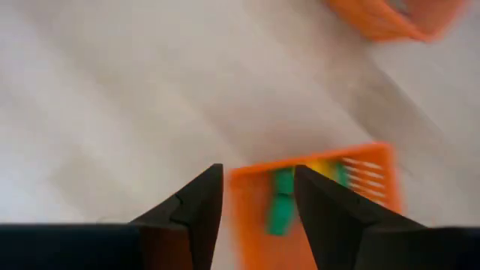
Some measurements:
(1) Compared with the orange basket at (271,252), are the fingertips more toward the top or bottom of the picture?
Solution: top
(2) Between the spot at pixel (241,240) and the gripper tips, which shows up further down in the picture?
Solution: the spot at pixel (241,240)
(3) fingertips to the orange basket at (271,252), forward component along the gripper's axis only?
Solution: 0.069 m
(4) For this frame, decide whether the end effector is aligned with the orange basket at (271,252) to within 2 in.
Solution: no
